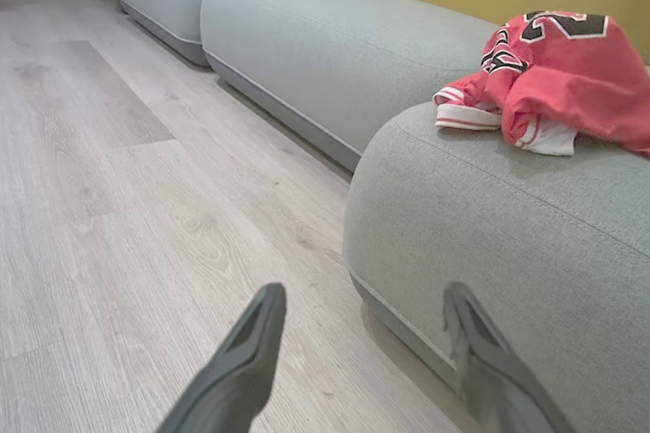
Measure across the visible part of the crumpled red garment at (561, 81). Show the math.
Actual size: about 14.1 cm
Opposite edges: (558, 156), (564, 12)
Apparent size = sqrt((564 - 558)^2 + (156 - 12)^2) = 144 px
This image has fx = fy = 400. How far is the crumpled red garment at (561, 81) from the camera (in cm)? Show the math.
Distance from the camera = focal length * actual size / apparent size = 400 * 14.1 / 144 = 39.2 cm
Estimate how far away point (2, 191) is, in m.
0.845
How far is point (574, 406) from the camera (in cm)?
36.9
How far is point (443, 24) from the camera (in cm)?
95.2
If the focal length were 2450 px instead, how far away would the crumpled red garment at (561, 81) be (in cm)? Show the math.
Distance from the camera = focal length * actual size / apparent size = 2450 * 14.1 / 144 = 239.9 cm
